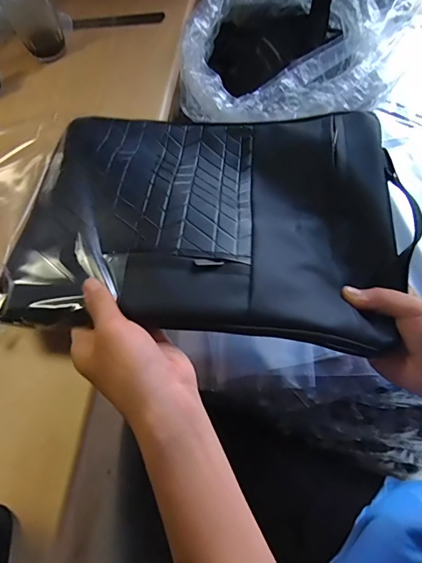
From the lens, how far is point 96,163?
1.377ft

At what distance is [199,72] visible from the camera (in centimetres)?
53.6

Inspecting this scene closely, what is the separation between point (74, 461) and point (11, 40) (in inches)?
25.35

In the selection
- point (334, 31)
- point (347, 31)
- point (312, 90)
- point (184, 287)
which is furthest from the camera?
point (334, 31)

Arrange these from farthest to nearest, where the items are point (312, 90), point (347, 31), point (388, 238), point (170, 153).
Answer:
point (347, 31) > point (312, 90) > point (170, 153) > point (388, 238)

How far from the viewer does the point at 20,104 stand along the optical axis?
53.7 cm

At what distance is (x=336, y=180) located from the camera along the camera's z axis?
38.6cm

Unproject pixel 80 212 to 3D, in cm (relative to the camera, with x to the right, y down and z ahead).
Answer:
(-12.5, -6.7, 38.6)

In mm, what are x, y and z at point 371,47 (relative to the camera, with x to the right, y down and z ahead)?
(235, -343, 566)

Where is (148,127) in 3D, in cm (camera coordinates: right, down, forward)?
(-7.4, -18.3, 47.1)

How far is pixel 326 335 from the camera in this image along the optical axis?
1.041 feet

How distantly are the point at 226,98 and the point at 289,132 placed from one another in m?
0.145

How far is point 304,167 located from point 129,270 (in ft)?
0.690

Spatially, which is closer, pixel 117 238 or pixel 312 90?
pixel 117 238

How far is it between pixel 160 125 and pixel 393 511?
1.581 feet

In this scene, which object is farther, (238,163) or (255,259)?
(238,163)

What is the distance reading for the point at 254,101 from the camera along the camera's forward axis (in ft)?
1.727

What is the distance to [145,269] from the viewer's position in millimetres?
332

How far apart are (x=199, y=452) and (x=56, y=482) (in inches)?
5.28

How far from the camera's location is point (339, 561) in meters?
0.396

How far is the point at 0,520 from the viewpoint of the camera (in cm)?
30.7

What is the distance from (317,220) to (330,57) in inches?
11.28

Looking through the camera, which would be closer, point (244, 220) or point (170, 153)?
point (244, 220)
